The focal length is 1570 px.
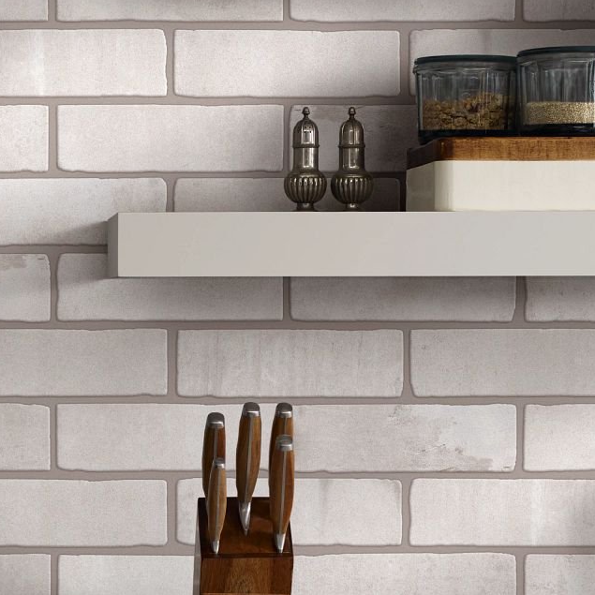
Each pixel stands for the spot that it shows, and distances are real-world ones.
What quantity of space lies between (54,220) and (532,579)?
30.7 inches

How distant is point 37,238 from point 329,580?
1.92 feet

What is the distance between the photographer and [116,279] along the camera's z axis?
80.6 inches

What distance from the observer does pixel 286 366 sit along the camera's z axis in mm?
2051

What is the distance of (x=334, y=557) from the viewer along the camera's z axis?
6.70ft

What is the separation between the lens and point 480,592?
2044mm

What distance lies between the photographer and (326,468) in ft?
6.72

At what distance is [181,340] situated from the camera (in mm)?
2046

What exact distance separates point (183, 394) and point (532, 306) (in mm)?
472

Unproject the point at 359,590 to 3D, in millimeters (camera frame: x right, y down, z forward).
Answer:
(81, 385, 2039)

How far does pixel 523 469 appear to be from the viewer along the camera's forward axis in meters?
2.06

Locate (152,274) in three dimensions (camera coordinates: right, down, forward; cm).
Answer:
(-16, -3, 178)

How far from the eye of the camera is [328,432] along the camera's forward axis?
205 cm

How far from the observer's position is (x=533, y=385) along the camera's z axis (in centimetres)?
206

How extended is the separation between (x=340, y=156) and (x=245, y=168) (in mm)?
137

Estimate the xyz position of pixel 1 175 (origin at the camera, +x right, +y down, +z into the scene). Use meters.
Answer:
(-0.38, -0.16, 2.04)

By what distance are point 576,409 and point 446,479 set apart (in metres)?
0.20

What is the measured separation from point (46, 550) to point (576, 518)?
2.29 ft
